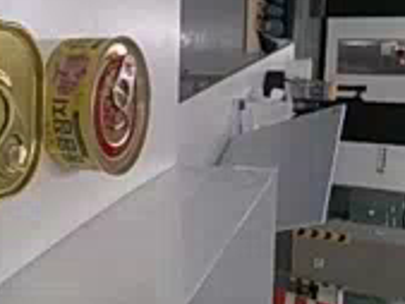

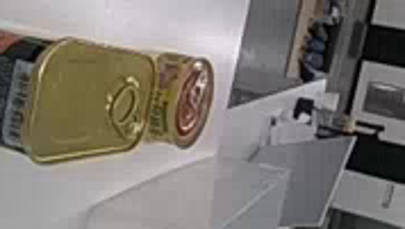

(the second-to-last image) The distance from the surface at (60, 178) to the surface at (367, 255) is 319.4 inches.
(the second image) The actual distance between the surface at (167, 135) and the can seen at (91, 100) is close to 4.9 inches.
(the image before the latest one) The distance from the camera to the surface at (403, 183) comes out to 401.9 inches.
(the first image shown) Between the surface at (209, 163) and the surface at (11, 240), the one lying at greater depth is the surface at (209, 163).
